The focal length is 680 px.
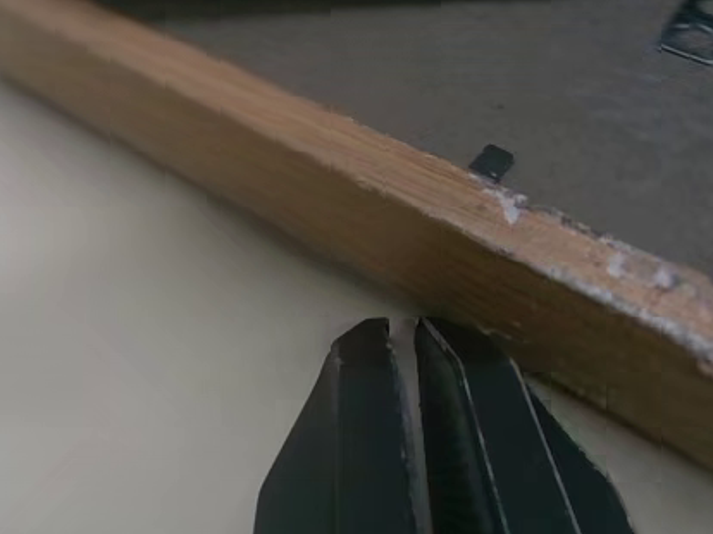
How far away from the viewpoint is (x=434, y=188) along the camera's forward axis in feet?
0.28

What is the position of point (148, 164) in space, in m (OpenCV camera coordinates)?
(-0.040, -0.020, 0.131)

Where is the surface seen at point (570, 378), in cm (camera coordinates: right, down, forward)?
(2.8, 1.5, 9.0)

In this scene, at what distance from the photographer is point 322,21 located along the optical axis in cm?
11.6

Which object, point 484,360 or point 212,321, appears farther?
point 212,321

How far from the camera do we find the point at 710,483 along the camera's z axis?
9.5 centimetres

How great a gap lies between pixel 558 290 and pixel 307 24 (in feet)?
0.21

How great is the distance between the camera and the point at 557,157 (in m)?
0.10

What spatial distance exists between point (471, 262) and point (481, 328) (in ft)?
0.04

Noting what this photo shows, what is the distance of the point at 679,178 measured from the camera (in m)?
0.10

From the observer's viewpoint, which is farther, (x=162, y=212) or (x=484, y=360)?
(x=162, y=212)

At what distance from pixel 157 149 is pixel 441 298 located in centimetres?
5.4

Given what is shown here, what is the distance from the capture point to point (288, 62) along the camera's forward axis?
0.11 m

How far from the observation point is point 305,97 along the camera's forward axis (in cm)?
10.7

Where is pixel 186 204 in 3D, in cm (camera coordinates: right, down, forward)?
(-3.1, -1.2, 12.5)

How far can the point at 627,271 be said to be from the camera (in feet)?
0.26

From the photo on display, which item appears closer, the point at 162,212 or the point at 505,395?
the point at 505,395

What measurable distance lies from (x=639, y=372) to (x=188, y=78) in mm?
73

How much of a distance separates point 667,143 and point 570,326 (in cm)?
3.5

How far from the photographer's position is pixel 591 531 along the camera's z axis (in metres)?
0.06

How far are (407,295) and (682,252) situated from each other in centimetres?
3.7
